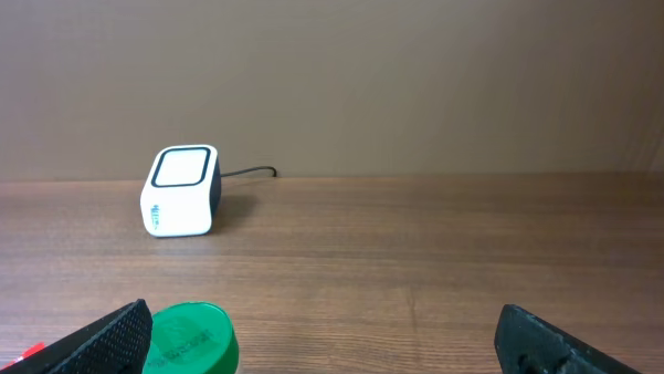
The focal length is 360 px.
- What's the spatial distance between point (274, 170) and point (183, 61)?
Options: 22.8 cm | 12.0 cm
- 22.8 cm
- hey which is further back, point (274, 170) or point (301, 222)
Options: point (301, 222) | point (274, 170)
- point (274, 170)
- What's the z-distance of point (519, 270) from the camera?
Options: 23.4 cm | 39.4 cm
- 39.4 cm
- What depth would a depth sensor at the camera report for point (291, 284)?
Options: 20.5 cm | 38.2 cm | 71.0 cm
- 38.2 cm
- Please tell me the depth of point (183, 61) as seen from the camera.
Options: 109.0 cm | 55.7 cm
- 55.7 cm
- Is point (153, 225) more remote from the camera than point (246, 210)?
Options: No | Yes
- No
